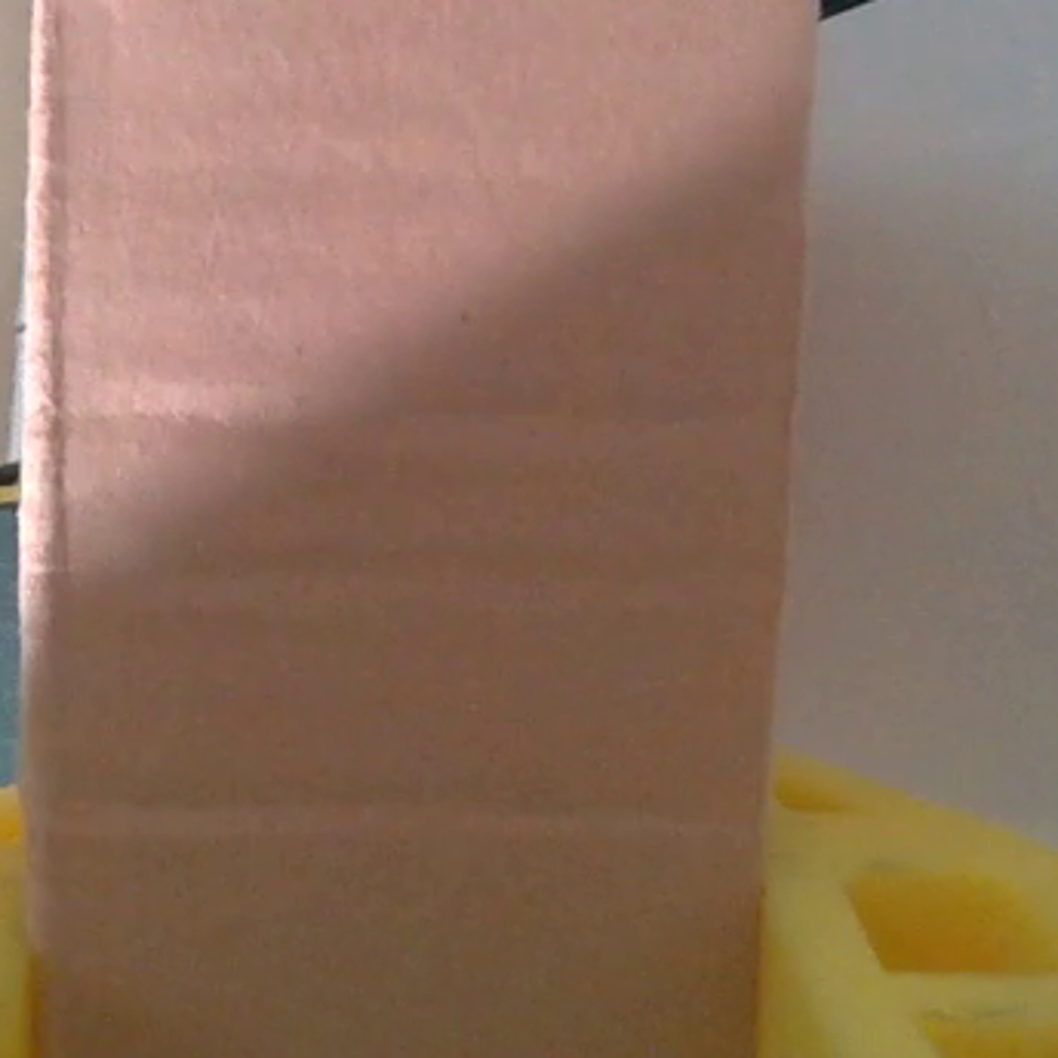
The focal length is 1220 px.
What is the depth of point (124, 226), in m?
0.064
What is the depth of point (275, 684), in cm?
6.5
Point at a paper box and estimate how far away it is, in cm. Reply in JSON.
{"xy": [413, 216], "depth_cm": 6.4}
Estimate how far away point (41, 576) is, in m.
0.065
